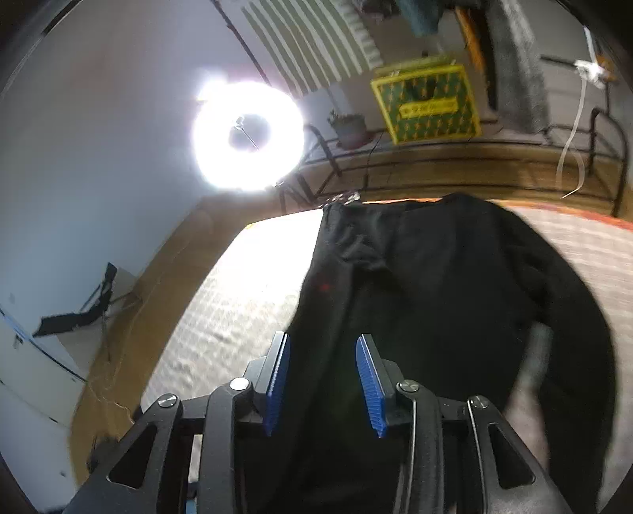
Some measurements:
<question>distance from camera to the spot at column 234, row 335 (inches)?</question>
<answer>Roughly 15 in.</answer>
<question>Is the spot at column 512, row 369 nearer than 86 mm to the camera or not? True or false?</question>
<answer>False.</answer>
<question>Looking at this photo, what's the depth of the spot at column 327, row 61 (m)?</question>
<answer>Roughly 0.66 m.</answer>
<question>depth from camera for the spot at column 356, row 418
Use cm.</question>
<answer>Roughly 21 cm.</answer>
